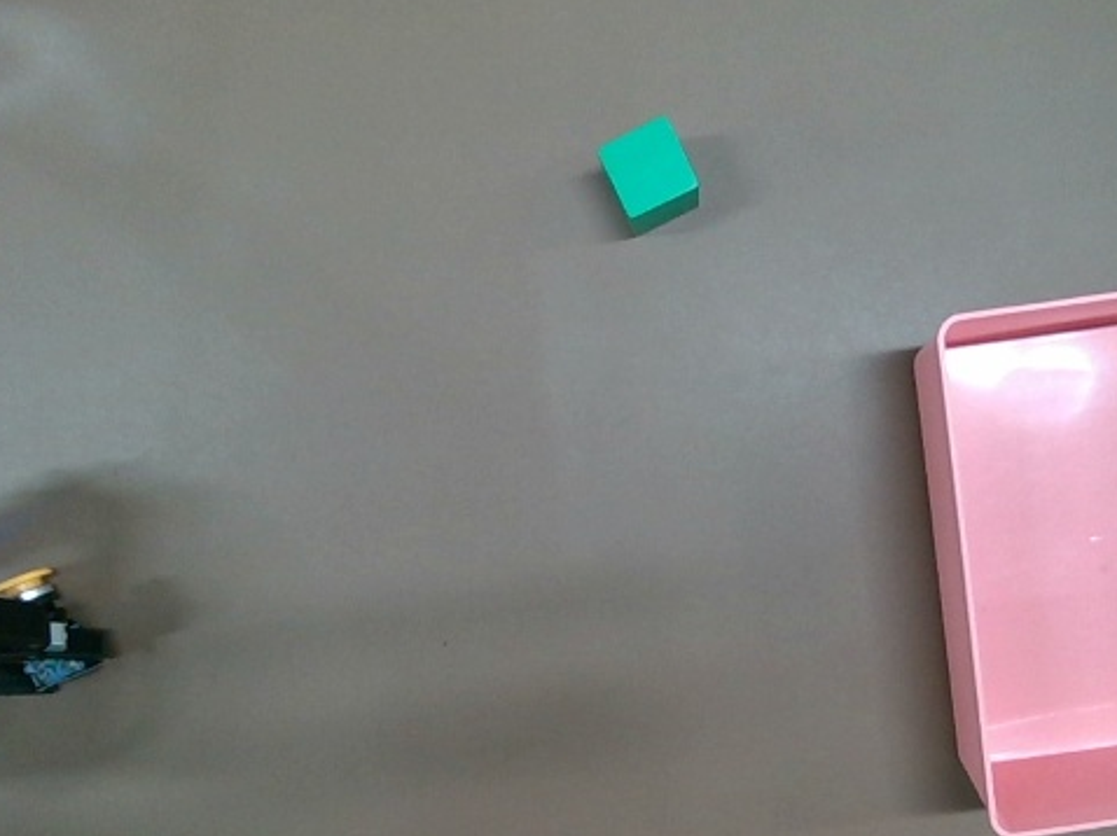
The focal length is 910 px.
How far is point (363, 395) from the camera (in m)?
0.63
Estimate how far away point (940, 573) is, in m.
0.63
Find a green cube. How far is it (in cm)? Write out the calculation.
Location: (657, 185)
Endpoints: (631, 132), (670, 217)
Span in the image = sqrt((670 - 631)**2 + (217 - 132)**2) = 94 px
Actual span ~ 5.6 cm
Depth = focal length * actual span / span in the image = 910 * 5.6 / 94 = 54.2 cm
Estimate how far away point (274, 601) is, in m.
0.65
